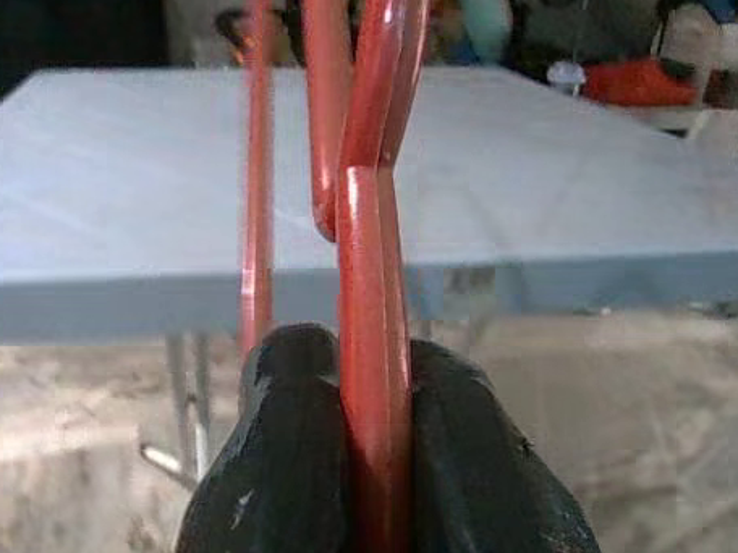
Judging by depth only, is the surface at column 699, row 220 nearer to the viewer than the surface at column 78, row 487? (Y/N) Y.
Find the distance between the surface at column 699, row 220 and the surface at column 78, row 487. About 110.5cm.
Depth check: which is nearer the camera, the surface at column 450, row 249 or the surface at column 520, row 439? The surface at column 520, row 439.
